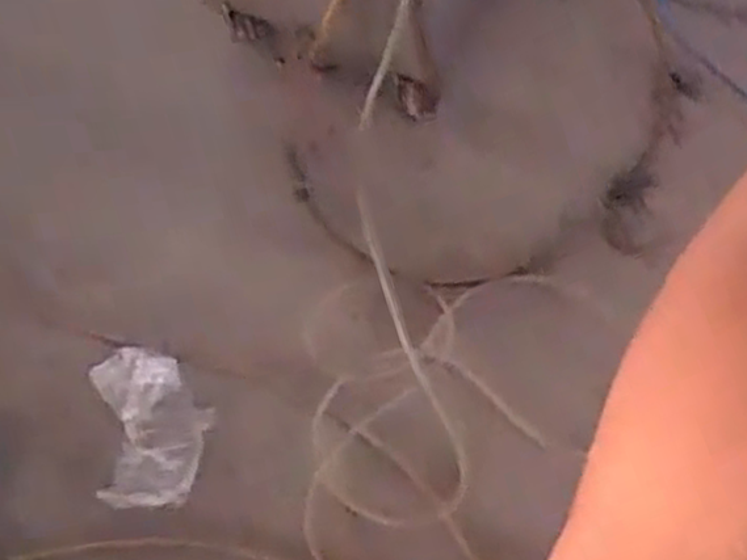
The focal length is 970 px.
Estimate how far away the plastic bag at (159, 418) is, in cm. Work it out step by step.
Edge pixels: (149, 349), (150, 509)
Real span ≈ 24.2 cm
Span in pixels = √((150 − 149)² + (509 − 349)²) = 160 px
Distance = focal length × real span / span in pixels = 970 × 24.2 / 160 = 146.7 cm
